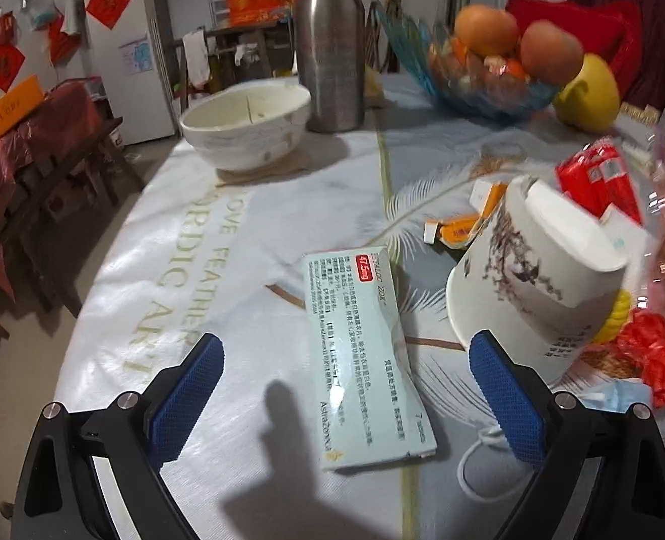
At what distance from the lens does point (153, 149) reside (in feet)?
6.134

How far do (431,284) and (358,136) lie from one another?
7.64 inches

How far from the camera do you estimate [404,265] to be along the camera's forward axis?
0.184 metres

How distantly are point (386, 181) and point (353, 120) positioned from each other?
0.363 feet

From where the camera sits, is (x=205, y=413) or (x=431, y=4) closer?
(x=205, y=413)

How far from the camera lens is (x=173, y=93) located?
1719 millimetres

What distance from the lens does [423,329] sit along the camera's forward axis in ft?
0.510

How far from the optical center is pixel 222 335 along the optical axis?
0.159 m

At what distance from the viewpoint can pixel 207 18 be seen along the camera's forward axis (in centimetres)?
148.6

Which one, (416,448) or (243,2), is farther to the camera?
(243,2)

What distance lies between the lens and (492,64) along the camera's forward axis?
0.891ft

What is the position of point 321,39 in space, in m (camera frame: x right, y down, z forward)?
(-0.014, -0.218, 0.237)

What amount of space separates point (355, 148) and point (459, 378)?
0.740 ft

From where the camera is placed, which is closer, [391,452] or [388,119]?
[391,452]

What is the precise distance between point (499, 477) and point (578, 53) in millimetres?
408

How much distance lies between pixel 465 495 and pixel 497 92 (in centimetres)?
37.9

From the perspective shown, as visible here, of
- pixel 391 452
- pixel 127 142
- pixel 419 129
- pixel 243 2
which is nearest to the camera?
pixel 391 452

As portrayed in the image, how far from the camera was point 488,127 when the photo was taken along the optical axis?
1.019ft

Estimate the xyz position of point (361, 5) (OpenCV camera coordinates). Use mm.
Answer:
(25, -259, 223)

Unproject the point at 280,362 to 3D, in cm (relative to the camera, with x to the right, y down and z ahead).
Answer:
(-2.6, 4.6, 14.8)

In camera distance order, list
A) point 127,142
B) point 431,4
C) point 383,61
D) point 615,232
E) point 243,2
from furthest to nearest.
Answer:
point 127,142 → point 383,61 → point 431,4 → point 243,2 → point 615,232

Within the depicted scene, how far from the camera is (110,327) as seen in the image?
0.161 metres

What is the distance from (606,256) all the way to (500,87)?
30.3cm
